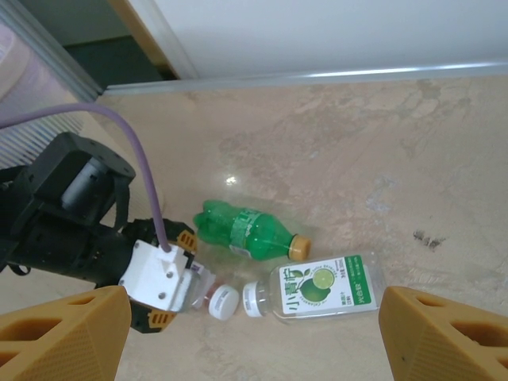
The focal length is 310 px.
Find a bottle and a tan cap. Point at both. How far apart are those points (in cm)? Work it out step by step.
Bottle: at (255, 234), depth ~ 37.9 cm
Tan cap: at (300, 244), depth ~ 36.7 cm
Difference across the image ~ 5.4 cm
Depth difference = 37.9 - 36.7 = 1.2 cm
Total distance = sqrt(difference across the image**2 + depth difference**2) = sqrt(5.4**2 + 1.2**2) = 5.5 cm
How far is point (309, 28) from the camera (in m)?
0.58
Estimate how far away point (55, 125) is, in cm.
34.6
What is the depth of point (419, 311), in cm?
7.4
